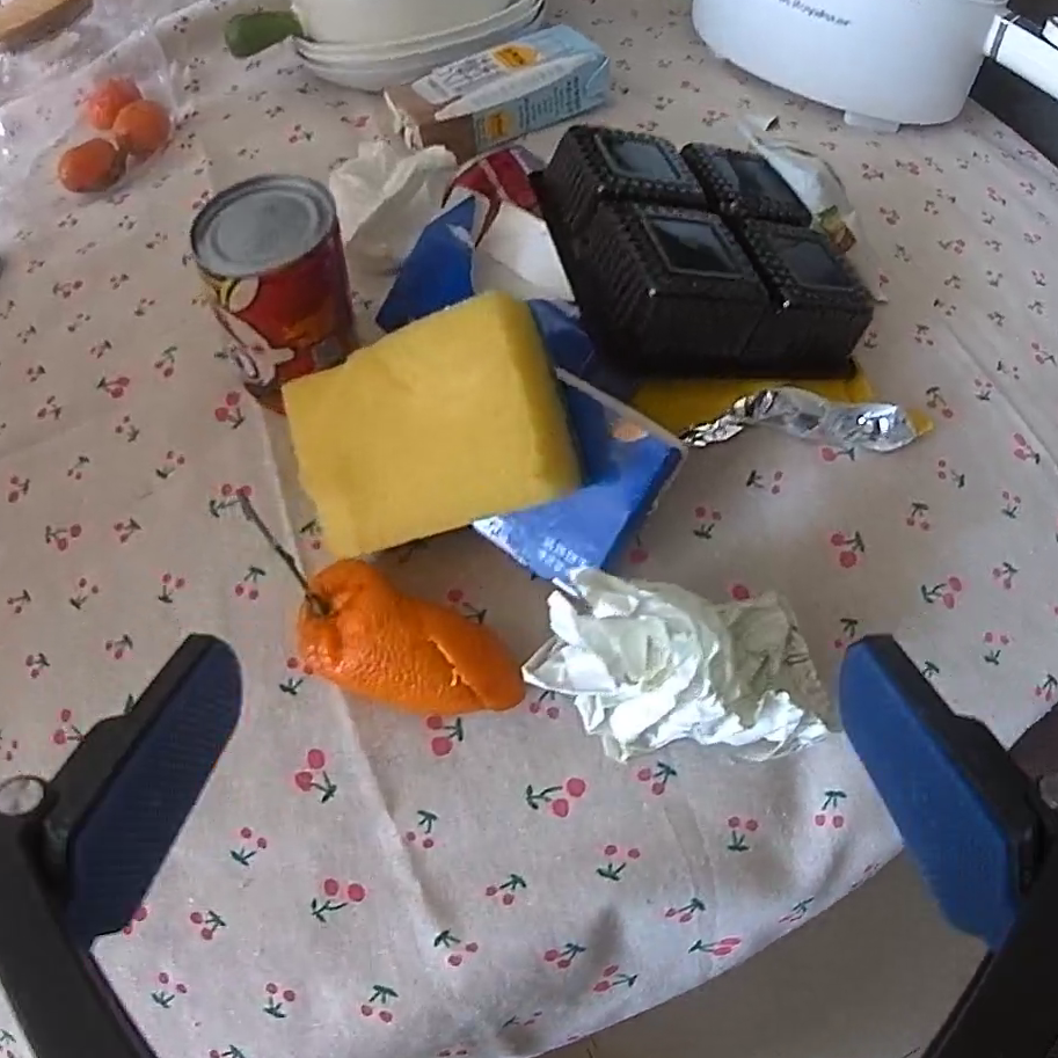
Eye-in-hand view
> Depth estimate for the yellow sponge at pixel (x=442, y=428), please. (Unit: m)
roughly 0.199 metres
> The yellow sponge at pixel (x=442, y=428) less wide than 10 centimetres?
yes
